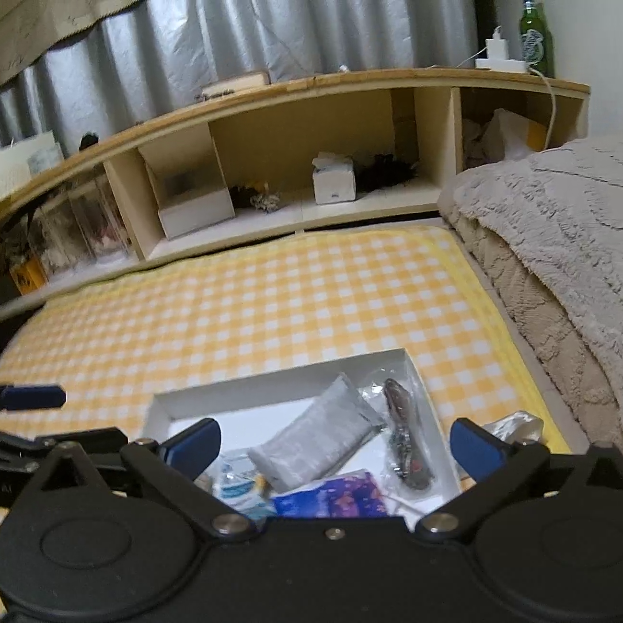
Kindly provide the distance between the tissue box seen at (x=334, y=171) and the thick beige fluffy blanket seen at (x=611, y=219). Use cm. Format: JSON
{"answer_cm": 55.6}
Estimate the grey pouch seen at (x=318, y=442)'s real width, not how big it looks in the image. Use cm. Format: JSON
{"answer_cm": 6.7}
Which is farther from the spot the photo was taken from, the tissue box seen at (x=334, y=171) or the thick beige fluffy blanket seen at (x=611, y=219)? Format: JSON
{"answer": "tissue box"}
